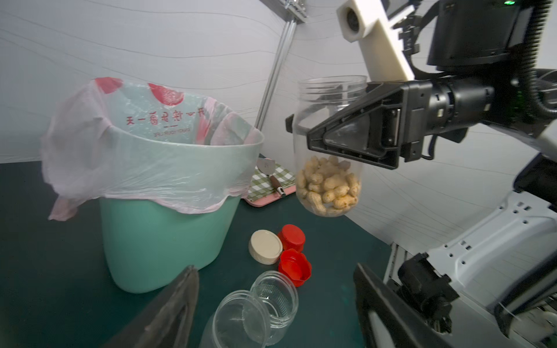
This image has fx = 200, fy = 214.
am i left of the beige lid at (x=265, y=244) no
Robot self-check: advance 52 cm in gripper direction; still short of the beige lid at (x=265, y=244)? no
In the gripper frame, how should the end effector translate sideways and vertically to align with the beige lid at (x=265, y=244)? 2.2 cm left and 26.6 cm down
